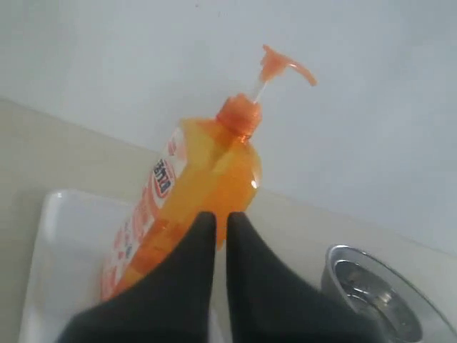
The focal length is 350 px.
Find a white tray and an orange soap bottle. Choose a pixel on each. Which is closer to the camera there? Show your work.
White tray: at (61, 229), depth ≈ 41.8 cm
Orange soap bottle: at (193, 192), depth ≈ 29.9 cm
Depths: 29.9 < 41.8
Answer: orange soap bottle
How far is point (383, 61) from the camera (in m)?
0.69
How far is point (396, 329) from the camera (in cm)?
50.7
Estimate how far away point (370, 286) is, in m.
0.56
